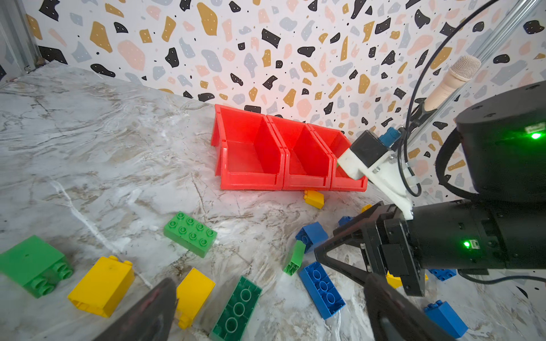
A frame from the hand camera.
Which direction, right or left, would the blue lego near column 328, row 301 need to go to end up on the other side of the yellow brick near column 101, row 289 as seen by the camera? left
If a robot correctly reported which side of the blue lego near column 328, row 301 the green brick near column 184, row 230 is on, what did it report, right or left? left
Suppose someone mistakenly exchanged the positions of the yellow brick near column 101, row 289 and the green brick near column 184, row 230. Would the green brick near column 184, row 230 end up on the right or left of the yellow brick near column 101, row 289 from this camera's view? left
